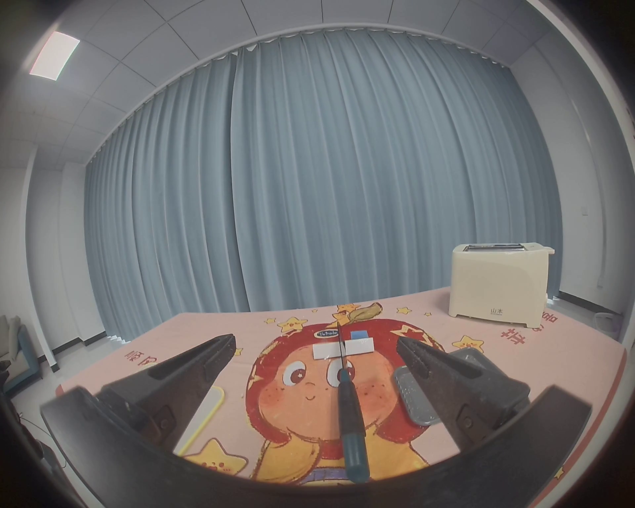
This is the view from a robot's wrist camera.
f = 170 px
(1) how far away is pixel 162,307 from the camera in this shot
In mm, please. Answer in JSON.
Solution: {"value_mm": 1215}
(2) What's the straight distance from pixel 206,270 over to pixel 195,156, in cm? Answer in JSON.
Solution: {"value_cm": 86.2}
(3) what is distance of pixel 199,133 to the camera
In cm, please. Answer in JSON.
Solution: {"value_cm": 97.6}
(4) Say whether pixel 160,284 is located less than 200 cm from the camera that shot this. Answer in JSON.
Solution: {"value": true}
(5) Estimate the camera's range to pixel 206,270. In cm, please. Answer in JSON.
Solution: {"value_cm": 110.3}
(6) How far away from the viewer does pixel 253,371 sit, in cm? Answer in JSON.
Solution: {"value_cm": 27.5}
